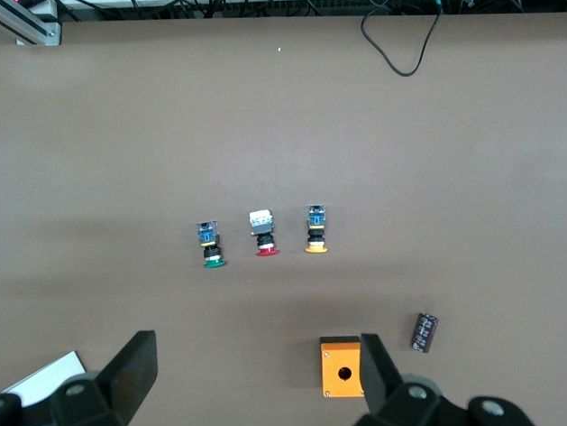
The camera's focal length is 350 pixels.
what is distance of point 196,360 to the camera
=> Approximately 637 millimeters.
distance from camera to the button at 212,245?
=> Depth: 599 millimeters.
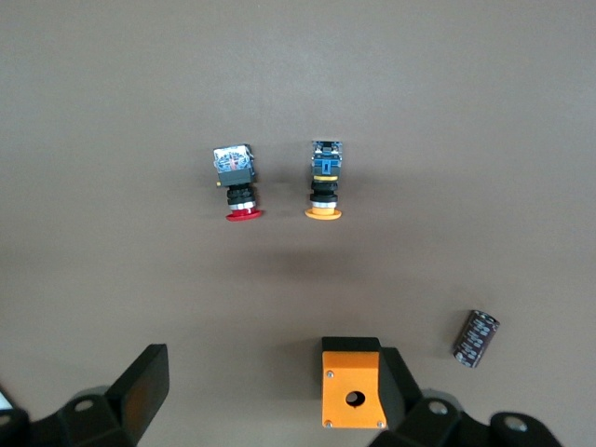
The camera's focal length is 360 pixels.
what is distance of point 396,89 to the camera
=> Approximately 371 millimeters.
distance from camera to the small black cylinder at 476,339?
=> Depth: 418 millimeters.
